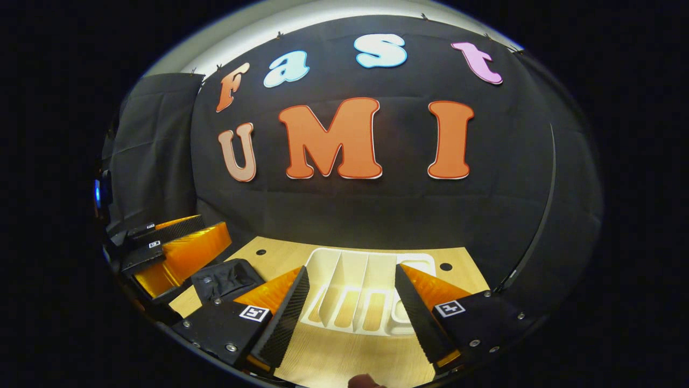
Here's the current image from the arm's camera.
the schoolbag at (226, 279) camera distance	42.3cm
closest between pixel (258, 221) and pixel (386, 277)	Pixel (386, 277)
closest to lens, pixel (247, 92) or pixel (412, 290)	Pixel (412, 290)
